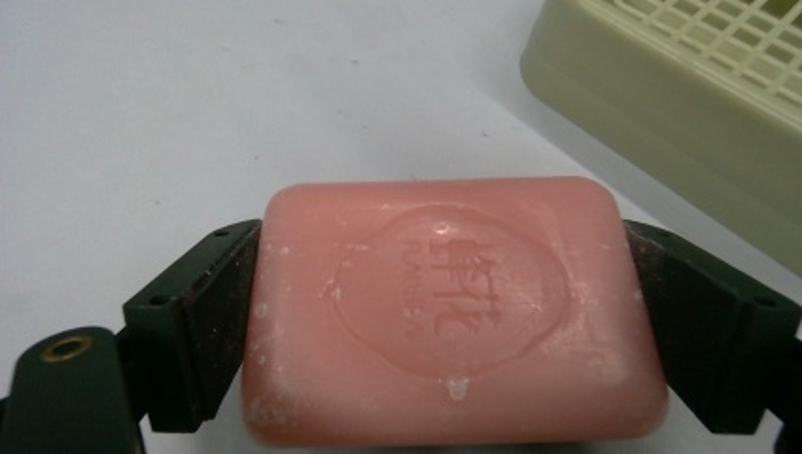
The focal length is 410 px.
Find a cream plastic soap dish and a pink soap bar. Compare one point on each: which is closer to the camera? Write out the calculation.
Cream plastic soap dish: at (672, 74), depth ≈ 9.9 cm
Pink soap bar: at (449, 330), depth ≈ 6.8 cm
Comparison: 6.8 < 9.9
Closer to the camera: pink soap bar
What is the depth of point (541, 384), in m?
0.065
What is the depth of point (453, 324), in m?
0.069
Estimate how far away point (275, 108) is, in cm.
13.4
